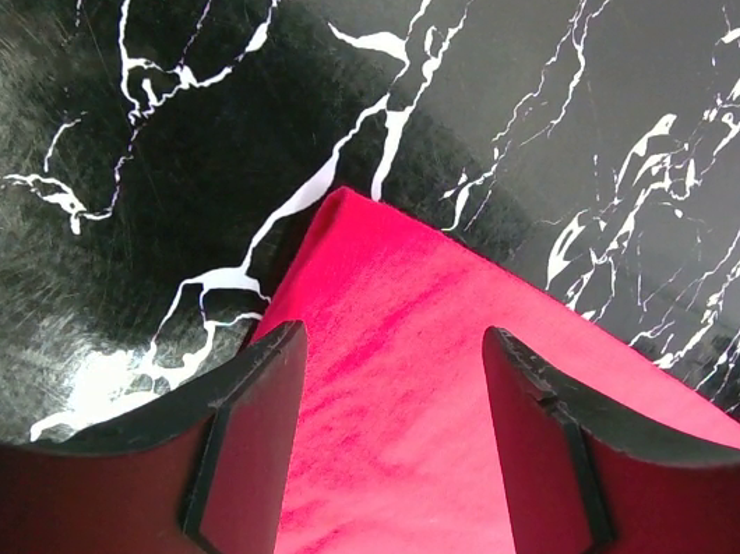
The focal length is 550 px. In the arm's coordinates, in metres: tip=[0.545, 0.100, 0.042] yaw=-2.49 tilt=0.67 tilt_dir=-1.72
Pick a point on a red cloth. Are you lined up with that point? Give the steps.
Red cloth: pixel (394, 508)
Spot straight below the gripper: (360, 303)
Error right in the picture ≈ 0.016 m
Error up in the picture ≈ -0.101 m
Picture right, in the arm's axes = (cos(yaw), sin(yaw)) = (cos(-2.49), sin(-2.49)) = (-0.795, -0.606)
Picture up, in the arm's axes = (-sin(yaw), cos(yaw)) = (0.606, -0.795)
Move = error right × picture right + error up × picture up = 0.016 × (-0.795, -0.606) + (-0.101) × (0.606, -0.795) = (-0.074, 0.071) m
Target = tip + move = (0.545, 0.100) + (-0.074, 0.071) = (0.471, 0.171) m
Length of the move = √((-0.074)² + 0.071²) = 0.103 m
Lined up (within 0.02 m)? 0.103 ≥ 0.02, so no
